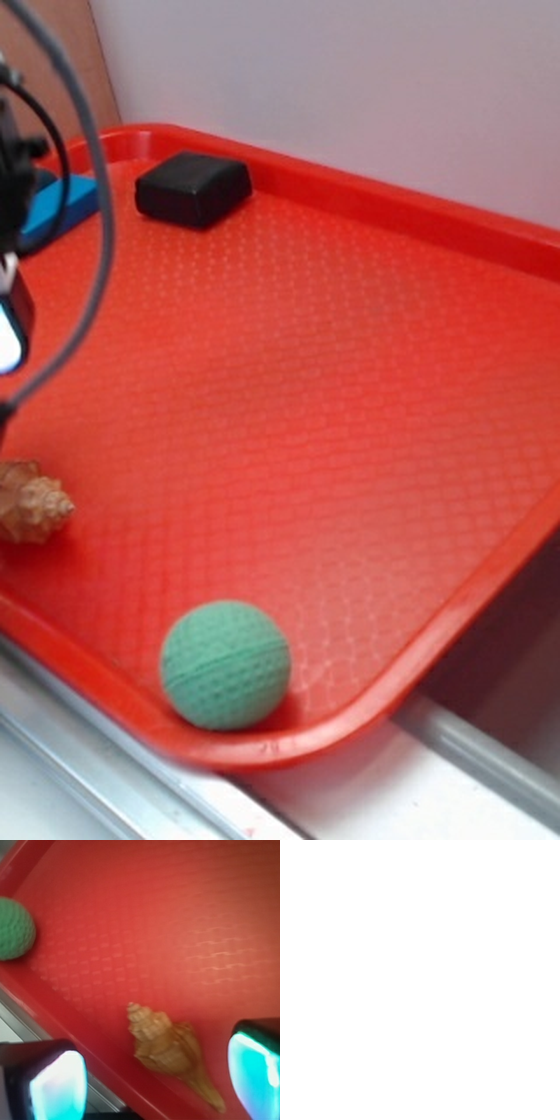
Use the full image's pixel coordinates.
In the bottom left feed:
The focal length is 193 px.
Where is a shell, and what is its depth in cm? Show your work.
Pixel: (168, 1050)
Endpoints: (166, 1074), (193, 1031)
Span in the image = √((193 − 166)² + (1074 − 1031)²) = 51 px
True span ≈ 2.7 cm
Depth = focal length × true span ÷ span in the image = 193 × 2.7 ÷ 51 = 10.2 cm
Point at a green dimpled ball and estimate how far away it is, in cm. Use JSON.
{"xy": [3, 927], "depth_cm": 10.5}
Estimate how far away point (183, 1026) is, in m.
0.10
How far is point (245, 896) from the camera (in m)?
0.13
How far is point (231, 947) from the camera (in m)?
0.13
